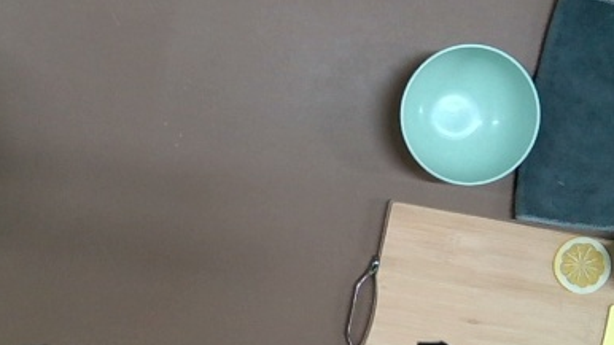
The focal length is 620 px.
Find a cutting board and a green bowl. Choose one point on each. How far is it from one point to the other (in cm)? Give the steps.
Cutting board: pixel (466, 282), depth ≈ 62.8 cm
Green bowl: pixel (470, 104), depth ≈ 61.8 cm
Gap in the image plane ≈ 18.2 cm
Depth gap = 62.8 - 61.8 = 1.0 cm
Distance = √(gap in the image plane² + depth gap²) = √(18.2² + 1.0²) = 18.2 cm
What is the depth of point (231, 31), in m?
0.62
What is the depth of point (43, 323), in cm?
63.2
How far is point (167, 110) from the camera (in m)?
0.63
